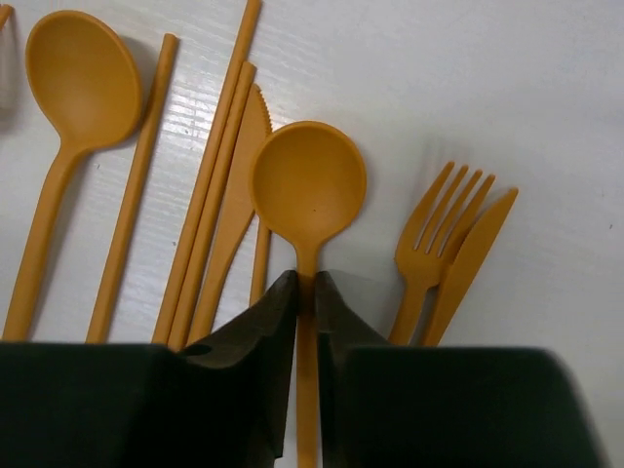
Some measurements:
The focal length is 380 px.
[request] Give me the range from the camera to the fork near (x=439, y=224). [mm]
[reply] Around 146mm.
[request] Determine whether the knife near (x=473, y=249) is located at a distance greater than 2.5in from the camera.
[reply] Yep
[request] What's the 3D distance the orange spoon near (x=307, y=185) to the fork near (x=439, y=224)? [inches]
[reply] Straight line: 2.1in.
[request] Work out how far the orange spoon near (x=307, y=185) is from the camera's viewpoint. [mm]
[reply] 139mm, roughly.
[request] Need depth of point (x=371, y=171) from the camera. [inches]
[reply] It's about 5.7in away.
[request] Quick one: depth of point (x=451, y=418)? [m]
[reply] Point (x=451, y=418) sits about 0.030m away.
